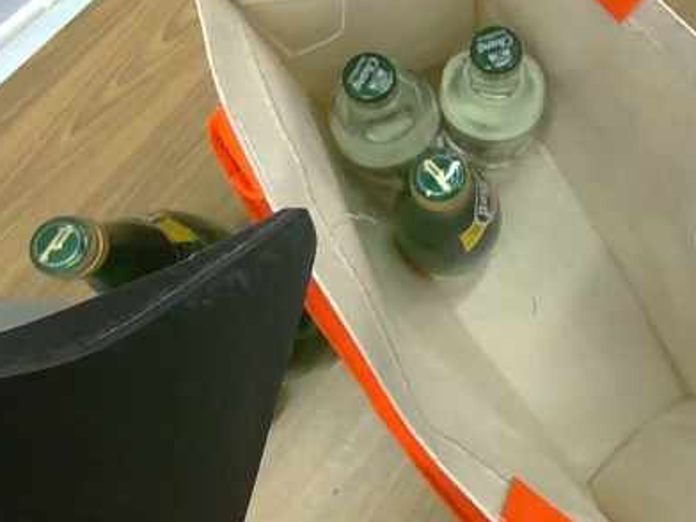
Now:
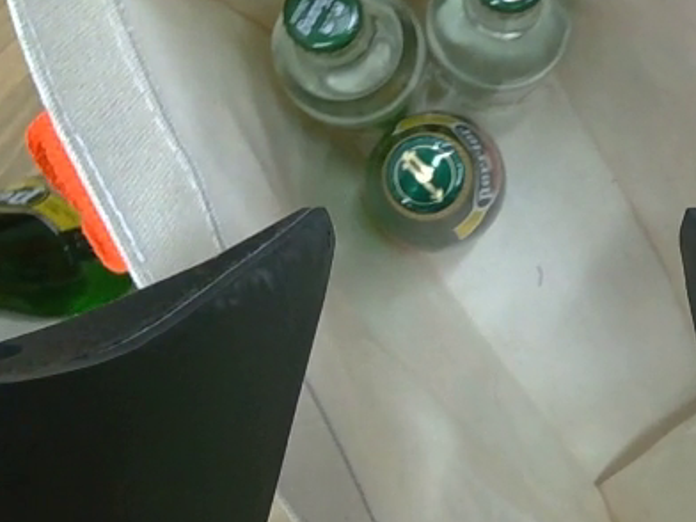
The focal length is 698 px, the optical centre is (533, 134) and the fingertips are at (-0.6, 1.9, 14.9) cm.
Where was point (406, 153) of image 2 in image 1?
[426, 161]
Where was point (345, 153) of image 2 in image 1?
[378, 203]
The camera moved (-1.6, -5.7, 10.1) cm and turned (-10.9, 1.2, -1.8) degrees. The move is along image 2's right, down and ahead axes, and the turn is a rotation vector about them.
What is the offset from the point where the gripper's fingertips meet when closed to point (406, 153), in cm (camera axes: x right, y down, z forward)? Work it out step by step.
Same point in image 1: (426, 161)
Lens distortion: small
With the camera's turn undone = (426, 161) rotated by (10.9, -1.2, 1.8) degrees = (411, 24)
Parallax in y = 24 - 153 = -129 px
Pixels from centre = 24 - 134 = -110 px
Depth = (focal length * move down - pixels from centre * move ahead) / parallax = (698 * (-5.7) - (-110) * 10.1) / (-129) = (-3978.6 - (-1111)) / (-129) = -2867.6 / (-129) = 22.2 cm
Right of the camera = (x - centre x) * depth / focal length = (406 - 533) * 22.2 / 698 = -4.0 cm
Down from the camera = (y - centre y) * depth / focal length = (153 - 134) * 22.2 / 698 = 0.6 cm
Offset = (right, down, depth) - fingertips = (-4.0, 0.6, 22.2) - (-0.6, 1.9, 14.9) = (-3.4, -1.3, 7.3) cm
If I closed now, would that point be between the fingertips? no
